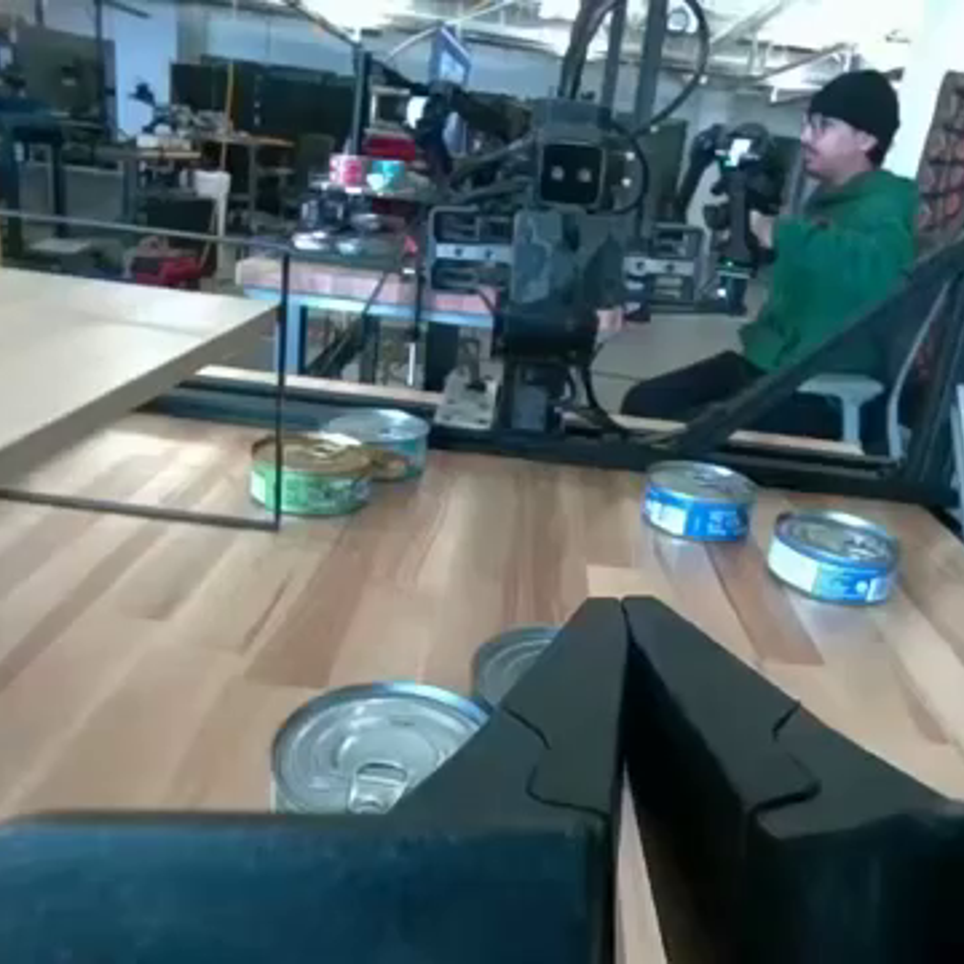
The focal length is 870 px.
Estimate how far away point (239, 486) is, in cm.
62.5
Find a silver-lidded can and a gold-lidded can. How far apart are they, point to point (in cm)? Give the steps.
Silver-lidded can: at (831, 547), depth ≈ 57.5 cm
Gold-lidded can: at (325, 459), depth ≈ 60.6 cm
Difference in the image plane ≈ 34.8 cm
Depth difference = 60.6 - 57.5 = 3.1 cm
Distance = √(difference in the image plane² + depth difference²) = √(34.8² + 3.1²) = 34.9 cm
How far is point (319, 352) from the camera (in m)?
2.199
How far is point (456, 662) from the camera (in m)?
0.442
